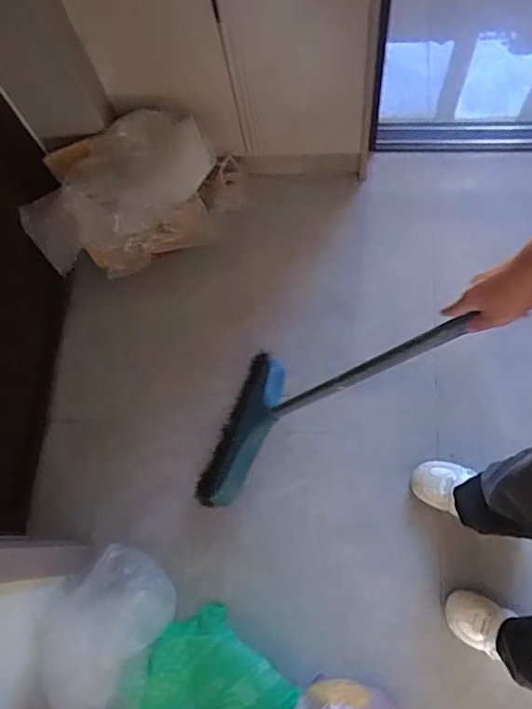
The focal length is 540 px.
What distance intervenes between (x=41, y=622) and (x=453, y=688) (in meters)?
0.819

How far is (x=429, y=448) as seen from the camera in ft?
4.013

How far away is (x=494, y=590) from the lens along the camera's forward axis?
43.35 inches

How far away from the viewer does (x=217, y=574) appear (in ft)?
3.787

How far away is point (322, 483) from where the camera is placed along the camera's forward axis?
4.061ft

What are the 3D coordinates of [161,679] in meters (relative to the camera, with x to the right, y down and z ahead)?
(-0.192, 0.600, 0.980)

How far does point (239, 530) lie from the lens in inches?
47.28

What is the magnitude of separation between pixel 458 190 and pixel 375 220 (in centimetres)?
28.3

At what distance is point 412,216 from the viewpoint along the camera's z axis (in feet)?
4.880

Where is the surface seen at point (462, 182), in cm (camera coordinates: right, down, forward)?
(55.6, -48.4, 153.2)

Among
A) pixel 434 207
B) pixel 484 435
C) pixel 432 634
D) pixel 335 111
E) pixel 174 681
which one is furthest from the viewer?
pixel 434 207

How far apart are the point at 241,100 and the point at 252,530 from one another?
981 millimetres

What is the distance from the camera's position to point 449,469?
114.1 cm

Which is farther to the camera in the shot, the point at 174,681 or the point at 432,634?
the point at 432,634

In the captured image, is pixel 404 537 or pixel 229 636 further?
pixel 404 537

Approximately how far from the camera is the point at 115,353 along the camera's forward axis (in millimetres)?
1334

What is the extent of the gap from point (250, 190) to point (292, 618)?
103.2 centimetres

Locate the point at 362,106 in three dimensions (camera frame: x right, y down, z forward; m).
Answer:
(0.235, -0.596, 1.328)

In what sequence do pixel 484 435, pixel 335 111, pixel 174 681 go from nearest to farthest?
pixel 174 681 → pixel 484 435 → pixel 335 111

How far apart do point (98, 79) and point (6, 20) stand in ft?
0.685

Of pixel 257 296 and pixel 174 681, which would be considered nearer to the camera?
pixel 174 681

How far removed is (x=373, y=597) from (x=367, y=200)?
3.253 ft

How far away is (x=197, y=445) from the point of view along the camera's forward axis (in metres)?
1.284
